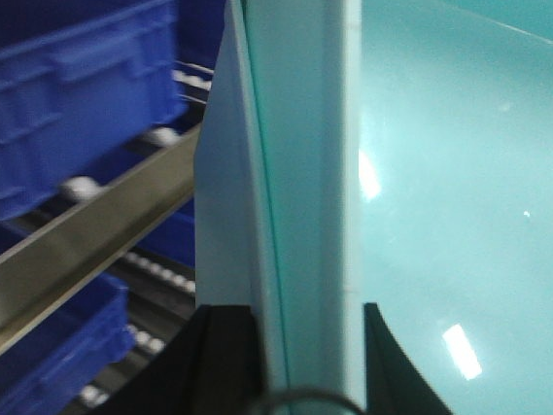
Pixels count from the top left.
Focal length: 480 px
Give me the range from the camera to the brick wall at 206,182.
Not visible
